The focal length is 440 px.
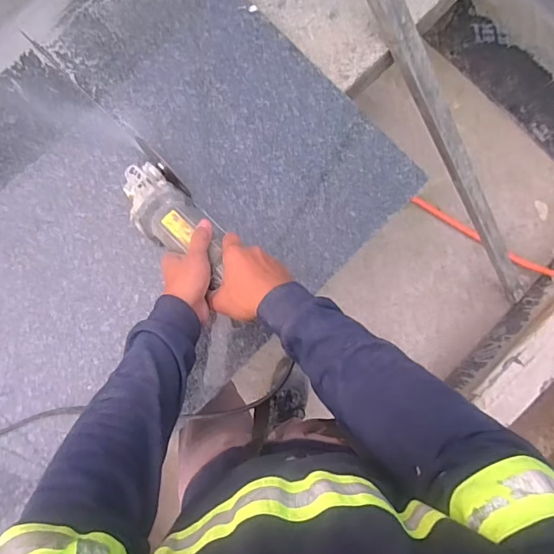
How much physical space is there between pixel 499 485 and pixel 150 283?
482 millimetres

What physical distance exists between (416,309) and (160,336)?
3.747ft

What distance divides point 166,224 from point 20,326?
0.869 ft

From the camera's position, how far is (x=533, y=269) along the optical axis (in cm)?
142.7

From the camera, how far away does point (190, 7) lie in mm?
682

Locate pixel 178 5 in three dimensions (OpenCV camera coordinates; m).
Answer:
(-0.155, -0.418, 0.679)

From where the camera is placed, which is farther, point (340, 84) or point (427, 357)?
point (427, 357)

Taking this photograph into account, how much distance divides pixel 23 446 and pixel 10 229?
311 mm

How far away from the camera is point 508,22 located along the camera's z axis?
129.4 cm

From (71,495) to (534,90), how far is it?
1.606 metres

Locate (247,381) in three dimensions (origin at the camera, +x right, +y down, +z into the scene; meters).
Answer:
(-0.095, 0.321, 1.344)

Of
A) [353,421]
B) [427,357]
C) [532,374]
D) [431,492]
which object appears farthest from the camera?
[427,357]

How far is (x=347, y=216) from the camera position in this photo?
0.669 m

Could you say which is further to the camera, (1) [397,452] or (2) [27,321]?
(2) [27,321]

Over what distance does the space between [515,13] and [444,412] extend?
1308mm

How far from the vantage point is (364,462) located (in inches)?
15.60

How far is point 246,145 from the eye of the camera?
66.4cm

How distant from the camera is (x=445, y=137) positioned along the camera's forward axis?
860 millimetres

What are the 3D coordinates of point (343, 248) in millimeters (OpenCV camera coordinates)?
(95, -42, 663)

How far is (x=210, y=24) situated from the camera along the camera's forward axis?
0.683 m

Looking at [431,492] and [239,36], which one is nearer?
[431,492]

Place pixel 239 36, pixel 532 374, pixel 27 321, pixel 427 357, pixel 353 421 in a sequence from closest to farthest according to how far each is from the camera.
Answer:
1. pixel 353 421
2. pixel 27 321
3. pixel 239 36
4. pixel 532 374
5. pixel 427 357

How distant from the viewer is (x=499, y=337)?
1.370 metres
